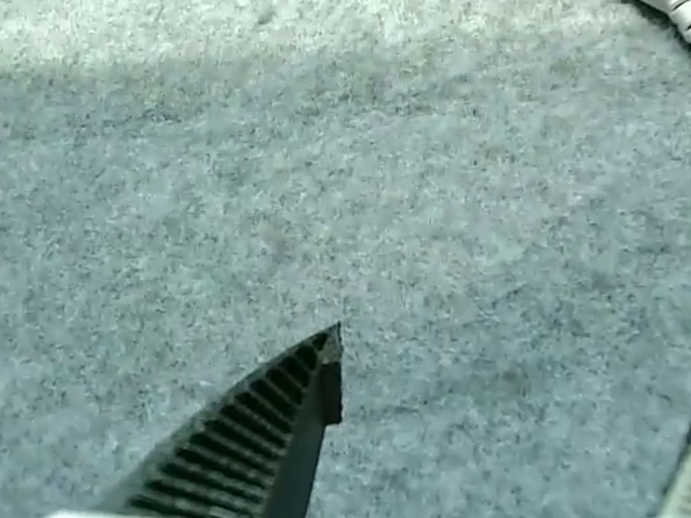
hey which is further back, the spot at pixel (342, 461) or the spot at pixel (192, 299)
Use a full sentence.
Between the spot at pixel (342, 461) and the spot at pixel (192, 299), the object deeper in the scene is the spot at pixel (192, 299).
Compare the depth of the spot at pixel (192, 222) and the spot at pixel (584, 238). Which is farther? Use a full sentence.
Between the spot at pixel (584, 238) and the spot at pixel (192, 222), the one that lies farther from the camera is the spot at pixel (192, 222).
In this picture, how far from the camera is the spot at pixel (271, 219) (mm)? Use a full sentence.
The spot at pixel (271, 219) has a depth from the camera of 185 mm.
